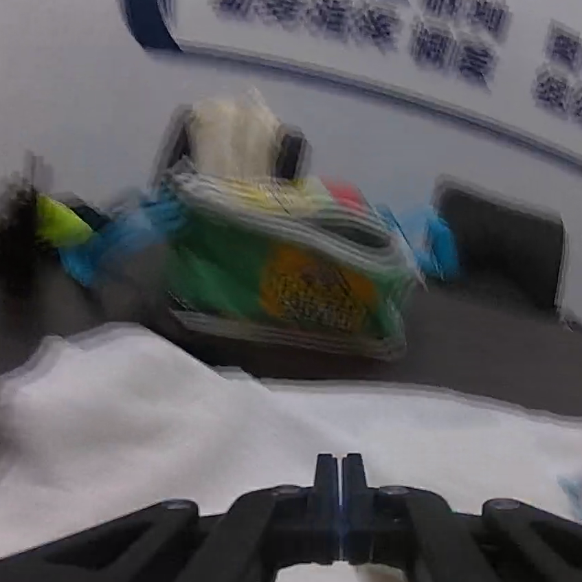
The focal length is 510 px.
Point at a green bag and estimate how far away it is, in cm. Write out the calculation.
Location: (289, 262)
Edges: (169, 243), (419, 277)
Apparent span = √((419 - 169)² + (277 - 243)²) = 252 px
Actual span ≈ 30.2 cm
Depth = focal length · actual span / apparent span = 510 · 30.2 / 252 = 61.1 cm
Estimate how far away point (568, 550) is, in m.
0.078
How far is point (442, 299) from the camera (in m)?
0.932
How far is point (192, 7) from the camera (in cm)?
201.1
